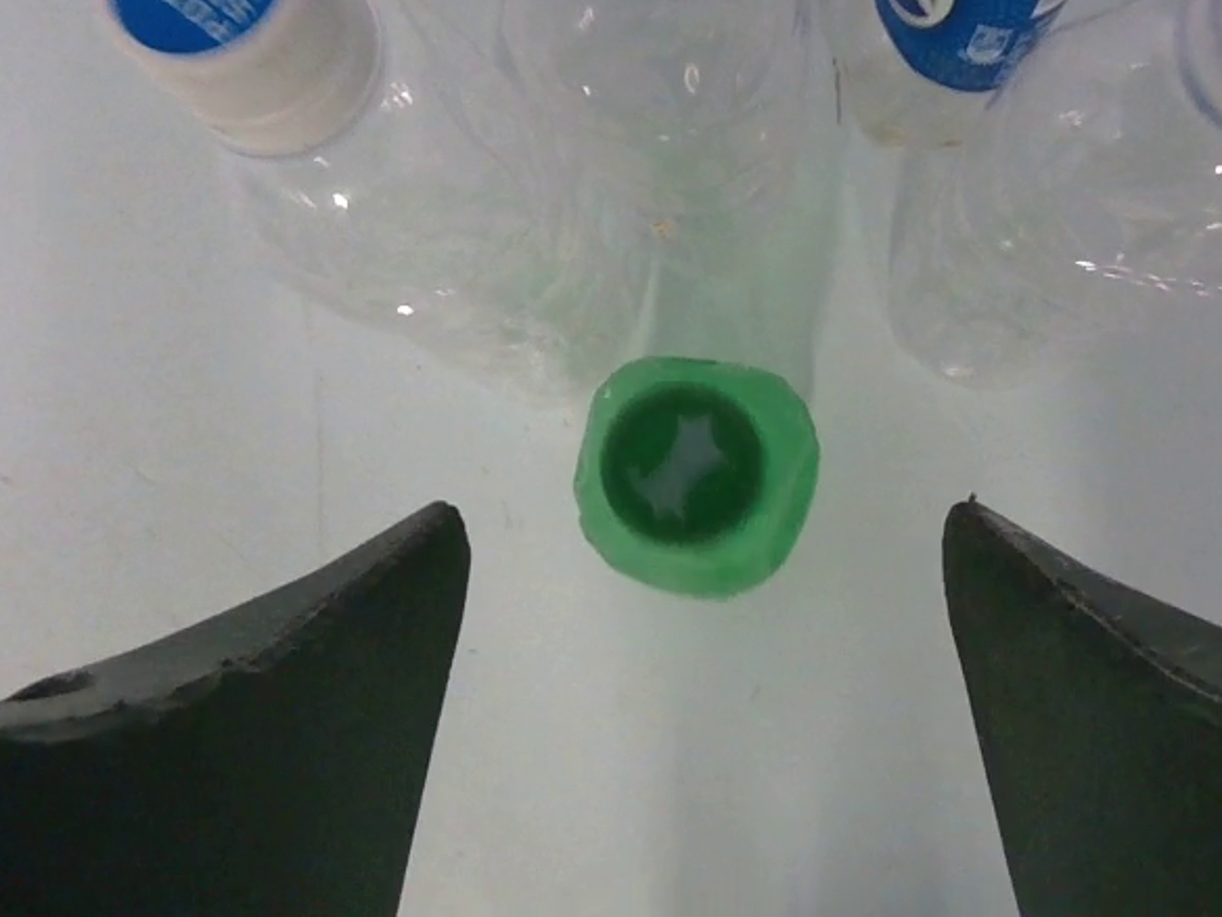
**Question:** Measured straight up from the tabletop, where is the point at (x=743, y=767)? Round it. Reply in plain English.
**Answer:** It's 0 inches up.

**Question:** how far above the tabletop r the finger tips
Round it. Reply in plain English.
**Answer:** The drop is 7 inches.

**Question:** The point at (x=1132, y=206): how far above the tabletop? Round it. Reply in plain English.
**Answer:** Its height is 6 inches.

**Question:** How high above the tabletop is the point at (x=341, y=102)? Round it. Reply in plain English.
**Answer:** Its height is 8 inches.

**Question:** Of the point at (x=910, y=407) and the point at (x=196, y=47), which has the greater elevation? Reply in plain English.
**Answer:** It's the point at (x=196, y=47).

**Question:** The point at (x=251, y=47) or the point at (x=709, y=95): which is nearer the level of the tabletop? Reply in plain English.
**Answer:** It's the point at (x=709, y=95).

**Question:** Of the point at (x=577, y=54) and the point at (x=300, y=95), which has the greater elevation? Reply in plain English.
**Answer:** The point at (x=300, y=95) is higher.

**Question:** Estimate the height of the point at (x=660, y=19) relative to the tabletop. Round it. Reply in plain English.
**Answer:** Its height is 7 inches.

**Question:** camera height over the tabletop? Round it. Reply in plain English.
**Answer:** It's 12 inches up.

